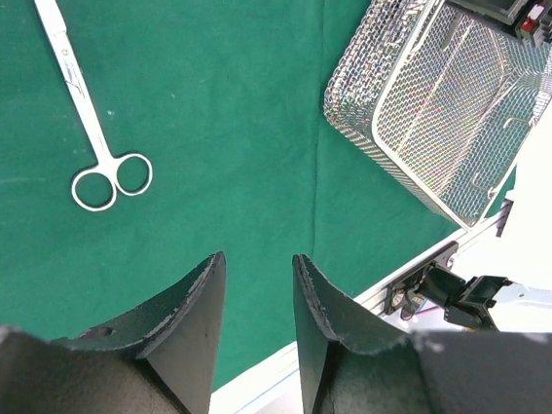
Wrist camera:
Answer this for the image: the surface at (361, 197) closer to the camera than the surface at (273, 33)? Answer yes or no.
No.

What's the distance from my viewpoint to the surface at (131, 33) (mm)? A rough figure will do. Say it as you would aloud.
Two hundred thirty millimetres.

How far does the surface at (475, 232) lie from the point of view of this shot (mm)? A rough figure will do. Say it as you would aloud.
Seven hundred sixty-five millimetres.

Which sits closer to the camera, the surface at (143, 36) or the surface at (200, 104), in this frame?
The surface at (143, 36).

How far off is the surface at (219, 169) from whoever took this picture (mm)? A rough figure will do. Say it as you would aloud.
Three hundred ten millimetres.

